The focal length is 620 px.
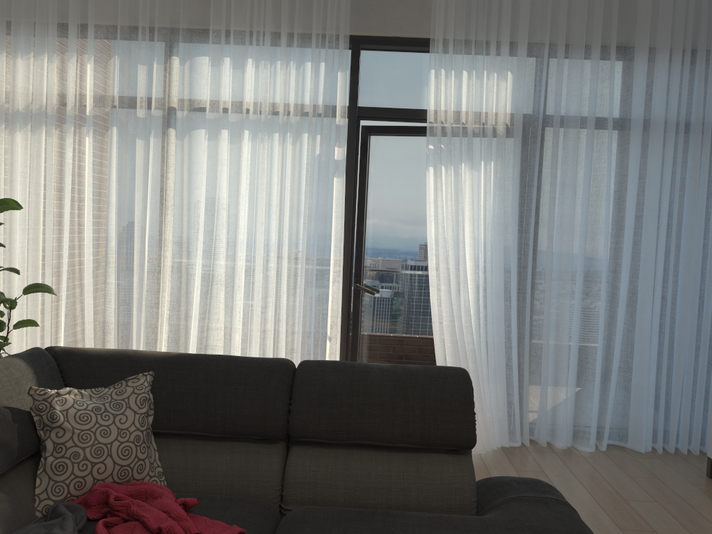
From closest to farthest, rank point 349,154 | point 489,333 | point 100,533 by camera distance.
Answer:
point 100,533 → point 489,333 → point 349,154

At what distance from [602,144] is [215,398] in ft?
9.04

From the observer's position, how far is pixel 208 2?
3.83m

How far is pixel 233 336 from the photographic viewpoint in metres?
3.75

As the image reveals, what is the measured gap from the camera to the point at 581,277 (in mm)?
3716

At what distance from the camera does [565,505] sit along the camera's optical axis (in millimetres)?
2021

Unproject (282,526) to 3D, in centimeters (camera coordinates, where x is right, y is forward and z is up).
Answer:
(-22, 181, -76)

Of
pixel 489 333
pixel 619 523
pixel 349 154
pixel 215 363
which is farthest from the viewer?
pixel 349 154

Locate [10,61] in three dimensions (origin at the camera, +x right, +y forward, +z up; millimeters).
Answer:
(-2067, 3692, 1230)

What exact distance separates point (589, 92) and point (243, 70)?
2056mm

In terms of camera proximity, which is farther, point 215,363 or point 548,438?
point 548,438

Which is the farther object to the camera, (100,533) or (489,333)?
(489,333)

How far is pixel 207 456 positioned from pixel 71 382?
0.56 metres

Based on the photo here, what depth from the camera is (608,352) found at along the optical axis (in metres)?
3.75

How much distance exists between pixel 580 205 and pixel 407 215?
1.10 metres

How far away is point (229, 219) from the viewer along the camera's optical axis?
146 inches

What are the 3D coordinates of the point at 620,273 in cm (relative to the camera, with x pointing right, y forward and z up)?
(158, 369, -4)

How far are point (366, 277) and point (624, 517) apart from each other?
82.5 inches

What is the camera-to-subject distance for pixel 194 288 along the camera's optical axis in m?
3.87

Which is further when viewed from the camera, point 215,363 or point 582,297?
point 582,297

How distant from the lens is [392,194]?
13.6 ft

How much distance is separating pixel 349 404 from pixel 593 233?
226 cm

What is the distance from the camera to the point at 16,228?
379 centimetres
